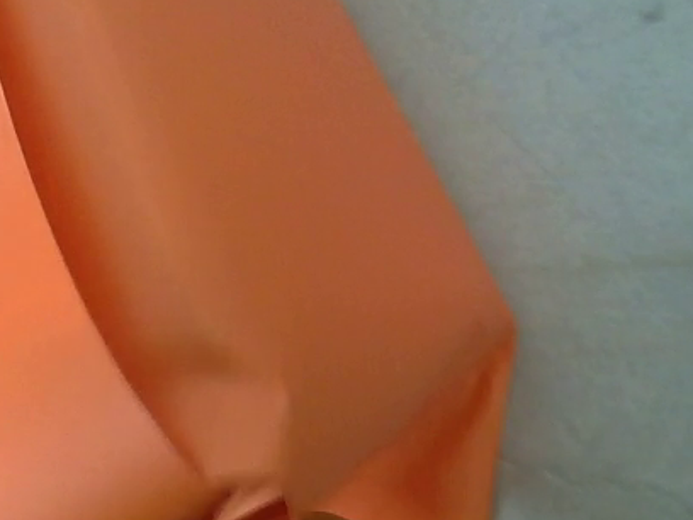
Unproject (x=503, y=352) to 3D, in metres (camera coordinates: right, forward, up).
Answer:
(0.024, 0.105, -0.014)

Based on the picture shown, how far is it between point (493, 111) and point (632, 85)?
20mm

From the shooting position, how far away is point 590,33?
0.102 metres

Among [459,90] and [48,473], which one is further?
[459,90]

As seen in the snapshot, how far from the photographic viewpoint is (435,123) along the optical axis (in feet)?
0.372

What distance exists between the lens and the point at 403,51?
0.382ft

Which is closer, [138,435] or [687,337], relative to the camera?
[138,435]

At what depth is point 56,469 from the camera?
0.226 ft

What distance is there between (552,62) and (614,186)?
2.1 cm

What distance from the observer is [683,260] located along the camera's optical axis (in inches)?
3.74

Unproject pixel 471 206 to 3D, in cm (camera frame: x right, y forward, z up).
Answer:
(2.0, 11.0, 0.8)

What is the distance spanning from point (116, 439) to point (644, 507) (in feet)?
0.243

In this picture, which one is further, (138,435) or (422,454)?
(422,454)

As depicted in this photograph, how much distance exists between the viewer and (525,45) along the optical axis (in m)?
0.107

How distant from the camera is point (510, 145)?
0.107 metres

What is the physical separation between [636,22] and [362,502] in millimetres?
84

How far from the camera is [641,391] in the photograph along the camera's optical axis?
0.097 meters

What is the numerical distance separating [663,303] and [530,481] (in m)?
0.033

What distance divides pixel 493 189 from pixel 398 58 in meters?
0.029

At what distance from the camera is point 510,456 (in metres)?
0.106

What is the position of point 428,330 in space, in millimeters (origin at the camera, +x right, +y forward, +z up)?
(11, 95, -10)
